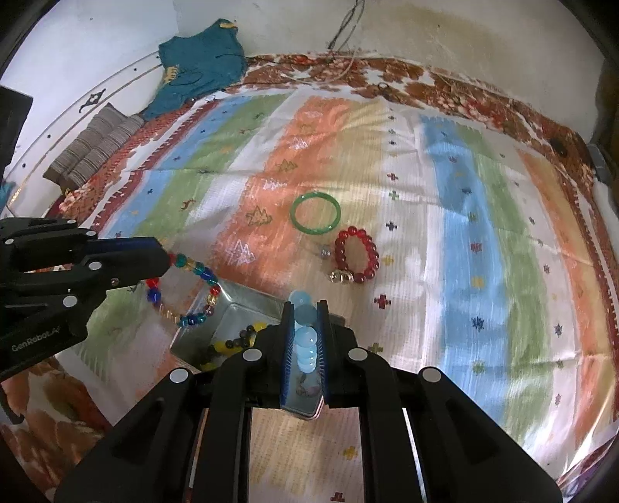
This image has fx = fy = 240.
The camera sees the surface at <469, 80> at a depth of 0.582 metres.
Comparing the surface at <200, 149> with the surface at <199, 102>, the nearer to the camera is the surface at <200, 149>.
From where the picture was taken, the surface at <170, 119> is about 0.596 metres away.
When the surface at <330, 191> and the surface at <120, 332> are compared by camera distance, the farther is the surface at <330, 191>.
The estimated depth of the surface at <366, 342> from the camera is 0.237 metres.
